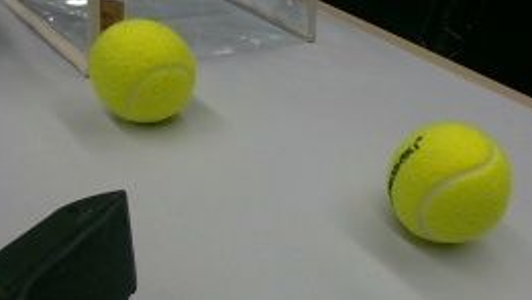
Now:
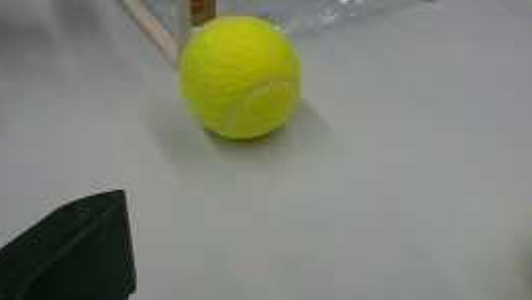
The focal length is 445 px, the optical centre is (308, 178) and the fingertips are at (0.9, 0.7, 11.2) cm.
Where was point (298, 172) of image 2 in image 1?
[194, 147]
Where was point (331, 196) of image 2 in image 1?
[222, 163]
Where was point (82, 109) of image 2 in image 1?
out of view
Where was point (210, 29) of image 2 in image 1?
[117, 27]
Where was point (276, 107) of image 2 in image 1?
[173, 89]
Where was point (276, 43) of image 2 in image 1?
[173, 39]
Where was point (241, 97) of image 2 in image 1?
[143, 76]
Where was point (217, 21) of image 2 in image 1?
[122, 23]
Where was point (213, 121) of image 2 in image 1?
[118, 100]
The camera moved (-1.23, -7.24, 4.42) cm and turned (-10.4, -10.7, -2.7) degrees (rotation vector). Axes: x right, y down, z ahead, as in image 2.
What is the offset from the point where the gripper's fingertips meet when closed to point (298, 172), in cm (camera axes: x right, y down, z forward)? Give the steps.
In image 1: (194, 147)
Lens distortion: small
With the camera's turn undone = (194, 147) rotated by (10.4, 10.7, 2.7) degrees = (281, 62)
Shift in y = 62 − 172 = -110 px
Pixels from centre = 62 − 178 = -116 px
Depth = (focal length × move down − pixels from centre × move ahead) / shift = (445 × (-7.24) − (-116) × 4.42) / (-110) = (-3221.8 − (-512.72)) / (-110) = -2709.08 / (-110) = 24.6 cm
Right of the camera = (x − centre x) × depth / focal length = (298 − 308) × 24.6 / 445 = -0.6 cm
Down from the camera = (y − centre y) × depth / focal length = (172 − 178) × 24.6 / 445 = -0.3 cm
From the fingertips = (right, down, depth) − fingertips = (-0.6, -0.3, 24.6) − (0.9, 0.7, 11.2) = (-1.5, -1.0, 13.4) cm
If I closed now, would that point be between the fingertips? no
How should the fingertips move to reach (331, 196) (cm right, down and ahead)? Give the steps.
In image 1: (222, 163)
Lens distortion: small
With the camera's turn undone = (222, 163) rotated by (10.4, 10.7, 2.7) degrees = (308, 79)
Shift in y = 79 − 196 = -117 px
Pixels from centre = 79 − 178 = -99 px
Depth = (focal length × move down − pixels from centre × move ahead) / shift = (445 × (-7.24) − (-99) × 4.42) / (-117) = (-3221.8 − (-437.58)) / (-117) = -2784.22 / (-117) = 23.8 cm
Right of the camera = (x − centre x) × depth / focal length = (331 − 308) × 23.8 / 445 = 1.2 cm
Down from the camera = (y − centre y) × depth / focal length = (196 − 178) × 23.8 / 445 = 1.0 cm
From the fingertips = (right, down, depth) − fingertips = (1.2, 1.0, 23.8) − (0.9, 0.7, 11.2) = (0.3, 0.3, 12.6) cm
If I closed now, would that point be between the fingertips? no
